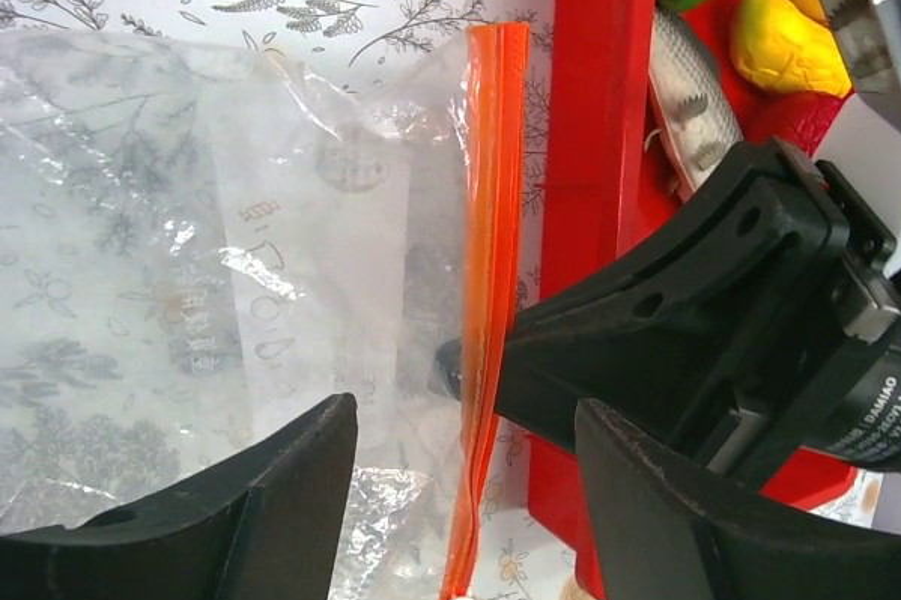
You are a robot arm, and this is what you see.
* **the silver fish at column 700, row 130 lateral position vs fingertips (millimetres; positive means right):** +133
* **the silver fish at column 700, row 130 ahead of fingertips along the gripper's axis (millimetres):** 229
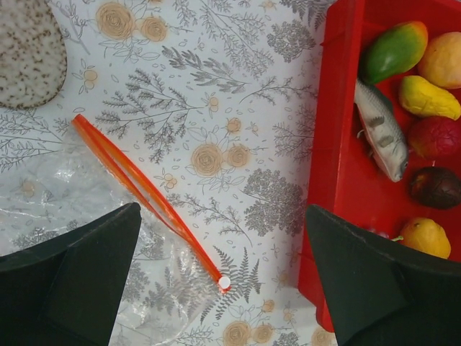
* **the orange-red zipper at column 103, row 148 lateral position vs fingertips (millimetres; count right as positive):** -120
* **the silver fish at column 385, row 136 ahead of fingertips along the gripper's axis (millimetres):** 210
